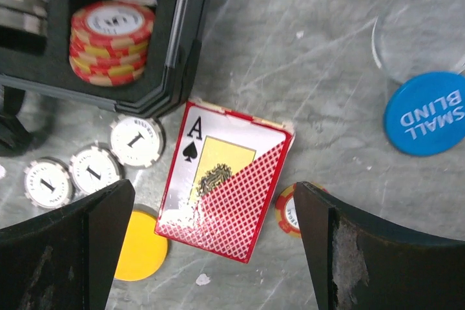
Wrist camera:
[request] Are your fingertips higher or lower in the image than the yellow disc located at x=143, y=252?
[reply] higher
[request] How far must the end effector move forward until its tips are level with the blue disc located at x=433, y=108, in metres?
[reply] 0.04 m
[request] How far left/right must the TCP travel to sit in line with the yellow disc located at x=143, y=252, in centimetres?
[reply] left 5 cm
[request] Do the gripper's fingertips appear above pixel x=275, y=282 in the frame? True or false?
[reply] true
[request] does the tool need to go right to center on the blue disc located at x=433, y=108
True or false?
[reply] true
